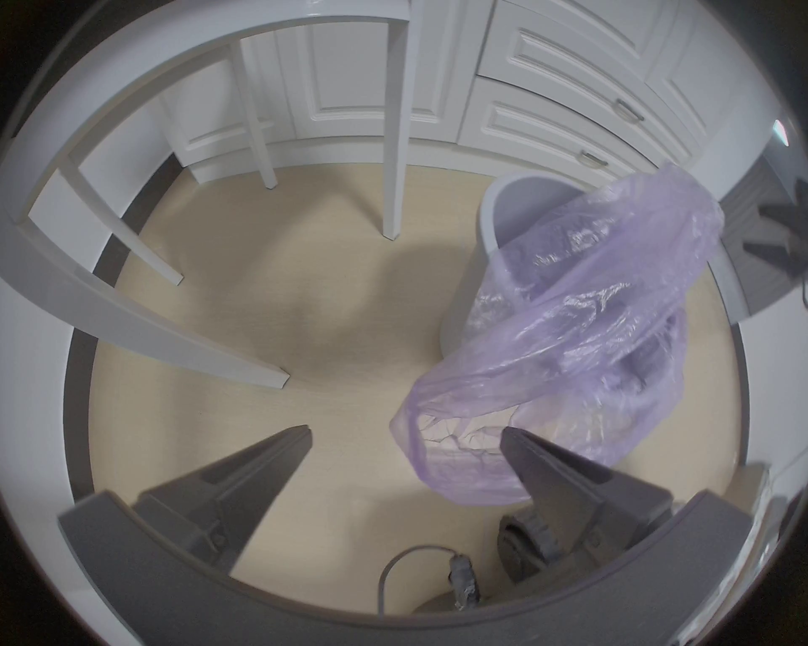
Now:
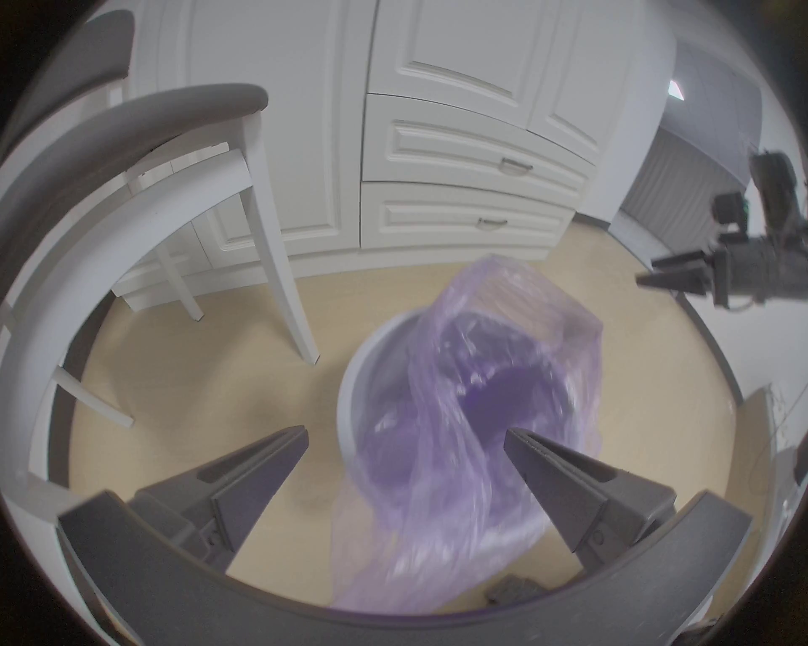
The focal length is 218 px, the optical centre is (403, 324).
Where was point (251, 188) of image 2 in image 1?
[407, 23]
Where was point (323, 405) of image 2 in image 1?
[397, 279]
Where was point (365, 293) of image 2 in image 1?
[452, 189]
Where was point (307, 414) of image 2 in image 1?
[378, 285]
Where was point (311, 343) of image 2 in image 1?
[398, 213]
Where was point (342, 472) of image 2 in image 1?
[403, 348]
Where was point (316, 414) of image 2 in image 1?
[388, 285]
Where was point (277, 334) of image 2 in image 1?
[357, 207]
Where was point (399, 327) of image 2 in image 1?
[531, 180]
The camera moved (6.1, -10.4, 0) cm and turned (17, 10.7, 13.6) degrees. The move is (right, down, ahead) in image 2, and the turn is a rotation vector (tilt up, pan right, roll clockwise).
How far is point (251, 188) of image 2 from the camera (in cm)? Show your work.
Same point in image 1: (407, 23)
Lens distortion: too large to triangulate
Depth ≈ 16.2 cm
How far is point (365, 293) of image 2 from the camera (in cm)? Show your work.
Same point in image 1: (452, 189)
Lens distortion: too large to triangulate
Depth ≈ 57.5 cm
